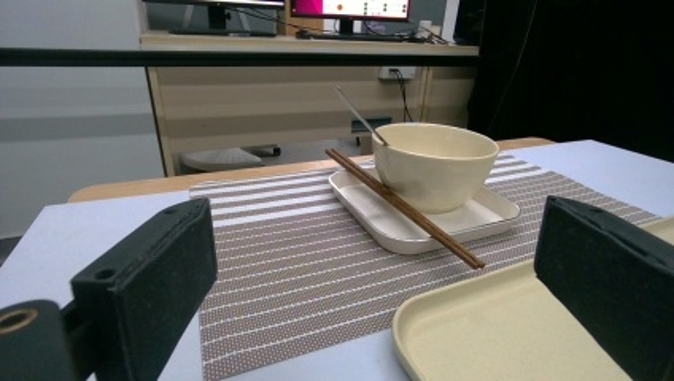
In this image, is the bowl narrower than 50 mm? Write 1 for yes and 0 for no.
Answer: 0
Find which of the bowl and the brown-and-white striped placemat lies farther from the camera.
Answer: The bowl
